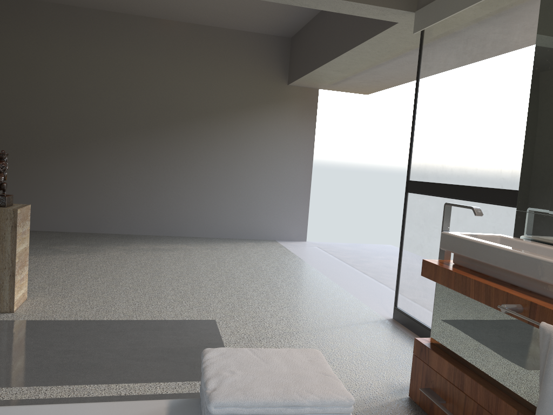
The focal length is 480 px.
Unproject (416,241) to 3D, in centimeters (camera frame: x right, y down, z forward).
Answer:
(173, 48, 593)

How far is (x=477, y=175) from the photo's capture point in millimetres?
5100

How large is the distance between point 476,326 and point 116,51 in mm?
5945

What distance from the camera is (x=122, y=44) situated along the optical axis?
255 inches

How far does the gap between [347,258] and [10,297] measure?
4057 millimetres

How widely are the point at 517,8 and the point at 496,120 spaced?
3580mm

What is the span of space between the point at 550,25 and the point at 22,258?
3.47 metres

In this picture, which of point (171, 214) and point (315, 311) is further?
point (171, 214)

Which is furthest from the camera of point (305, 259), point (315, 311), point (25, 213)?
point (305, 259)

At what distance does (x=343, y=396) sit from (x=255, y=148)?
20.2 feet

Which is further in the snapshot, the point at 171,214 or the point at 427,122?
the point at 171,214

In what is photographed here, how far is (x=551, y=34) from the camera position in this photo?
226cm

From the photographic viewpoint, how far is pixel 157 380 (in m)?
2.39

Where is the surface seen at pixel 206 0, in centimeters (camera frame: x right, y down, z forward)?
(-83, -240, 567)

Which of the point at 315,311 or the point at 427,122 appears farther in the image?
the point at 427,122

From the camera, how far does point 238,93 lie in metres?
6.91

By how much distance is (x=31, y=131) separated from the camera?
6313 millimetres

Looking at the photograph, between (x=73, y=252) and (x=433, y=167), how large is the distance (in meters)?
4.25

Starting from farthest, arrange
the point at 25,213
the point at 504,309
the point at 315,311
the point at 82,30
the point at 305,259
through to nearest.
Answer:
the point at 82,30
the point at 305,259
the point at 315,311
the point at 25,213
the point at 504,309

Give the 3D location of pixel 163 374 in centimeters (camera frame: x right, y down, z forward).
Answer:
(-58, 88, 247)

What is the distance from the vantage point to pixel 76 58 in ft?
20.9

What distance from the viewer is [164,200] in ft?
22.3

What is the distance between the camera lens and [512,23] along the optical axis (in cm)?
744
